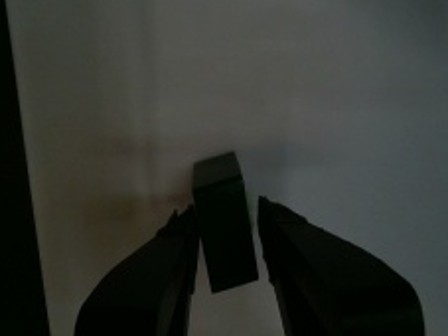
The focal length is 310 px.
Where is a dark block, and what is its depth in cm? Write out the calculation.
Location: (224, 226)
Edges: (197, 226), (250, 217)
Apparent size = √((250 - 197)² + (226 - 217)²) = 54 px
Real size ≈ 2.1 cm
Distance from the camera = focal length × real size / apparent size = 310 × 2.1 / 54 = 12.1 cm
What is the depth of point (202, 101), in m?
0.152
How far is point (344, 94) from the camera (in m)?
0.152
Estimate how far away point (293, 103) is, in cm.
15.3
